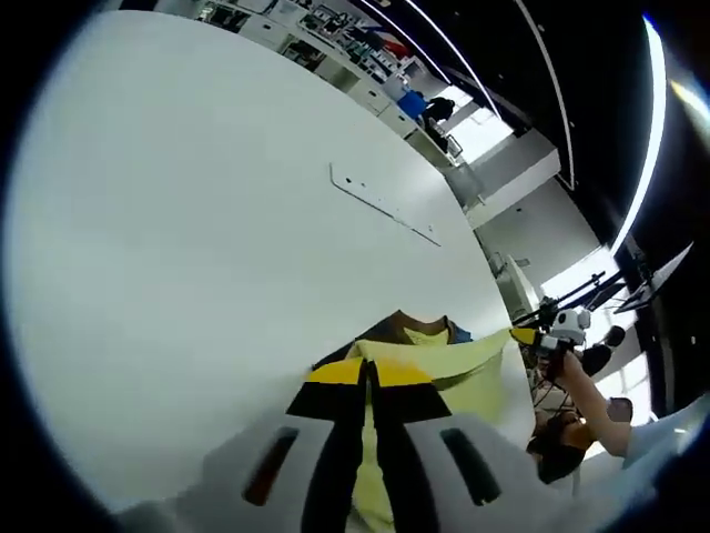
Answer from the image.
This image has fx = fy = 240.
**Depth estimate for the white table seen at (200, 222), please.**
Looks like 14.3cm.

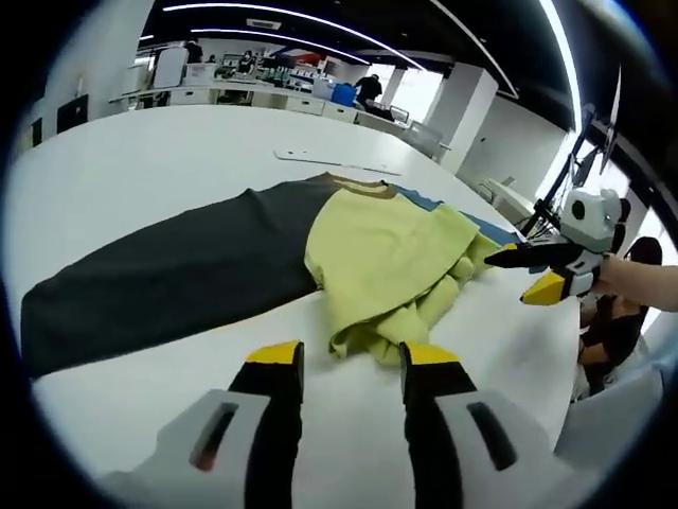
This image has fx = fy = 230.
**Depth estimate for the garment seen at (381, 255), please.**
Looks like 21.9cm.

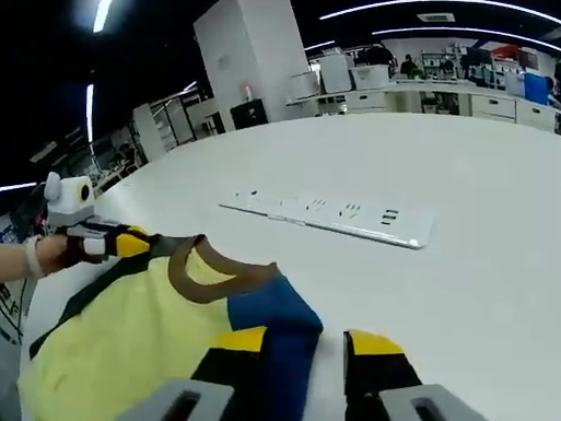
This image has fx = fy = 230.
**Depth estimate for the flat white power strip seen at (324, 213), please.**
Looks like 24.1cm.

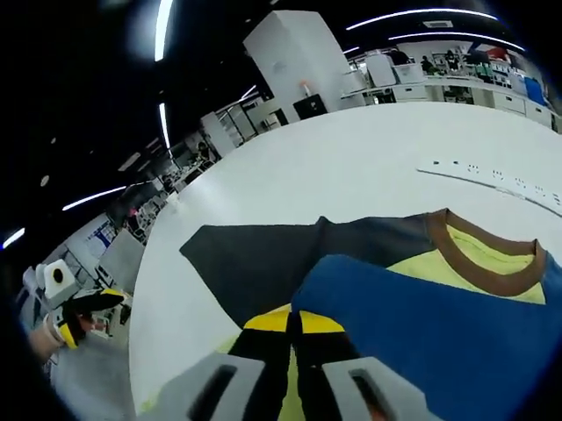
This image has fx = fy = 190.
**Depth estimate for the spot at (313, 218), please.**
Looks like 23.6cm.

